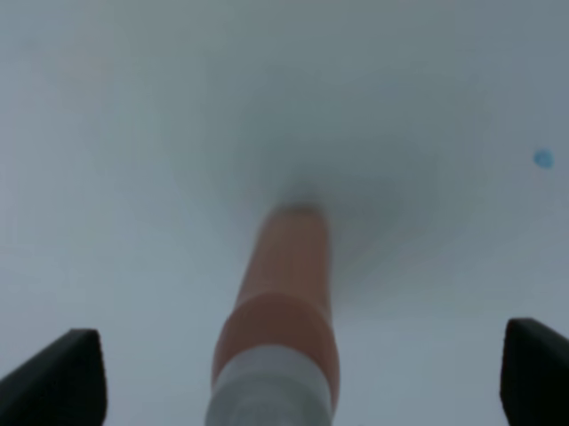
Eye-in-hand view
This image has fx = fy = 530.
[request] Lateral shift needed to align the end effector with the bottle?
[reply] Left by 0.6 cm.
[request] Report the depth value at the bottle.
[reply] 11.7 cm.
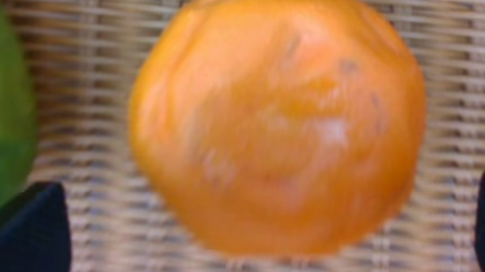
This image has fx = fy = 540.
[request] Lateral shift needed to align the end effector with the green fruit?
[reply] Left by 6.5 cm.
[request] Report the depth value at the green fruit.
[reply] 13.1 cm.
